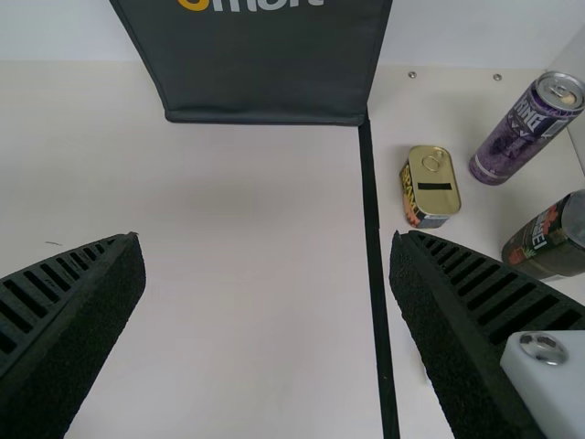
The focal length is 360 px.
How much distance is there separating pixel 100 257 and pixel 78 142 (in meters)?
0.51

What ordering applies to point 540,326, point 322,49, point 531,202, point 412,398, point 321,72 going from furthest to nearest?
point 531,202, point 321,72, point 322,49, point 412,398, point 540,326

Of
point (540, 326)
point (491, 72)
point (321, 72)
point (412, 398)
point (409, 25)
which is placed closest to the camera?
point (540, 326)

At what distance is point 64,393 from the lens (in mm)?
72

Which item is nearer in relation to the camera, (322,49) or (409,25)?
(322,49)

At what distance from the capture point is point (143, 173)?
50.0cm

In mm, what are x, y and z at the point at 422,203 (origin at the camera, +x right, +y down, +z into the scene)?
(158, -19, 437)

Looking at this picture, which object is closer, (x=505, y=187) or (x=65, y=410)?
(x=65, y=410)

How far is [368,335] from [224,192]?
260 mm

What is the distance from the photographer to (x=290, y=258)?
453 mm

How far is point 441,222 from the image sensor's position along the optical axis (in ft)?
1.49

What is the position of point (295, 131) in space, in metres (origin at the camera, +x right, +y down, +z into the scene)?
(0.004, -0.130, 0.533)

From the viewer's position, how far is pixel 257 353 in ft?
1.33

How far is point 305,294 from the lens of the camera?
1.426 ft

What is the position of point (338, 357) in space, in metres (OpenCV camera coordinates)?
(0.051, 0.156, 0.406)

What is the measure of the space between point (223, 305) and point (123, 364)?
0.413ft

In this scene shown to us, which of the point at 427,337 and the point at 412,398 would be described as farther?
the point at 412,398

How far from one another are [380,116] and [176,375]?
44.9 cm

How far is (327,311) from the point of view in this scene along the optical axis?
0.43 meters

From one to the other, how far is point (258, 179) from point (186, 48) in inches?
7.22

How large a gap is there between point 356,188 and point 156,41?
30.6 cm

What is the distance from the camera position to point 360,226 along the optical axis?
1.552ft

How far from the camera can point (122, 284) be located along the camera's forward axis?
0.10 m
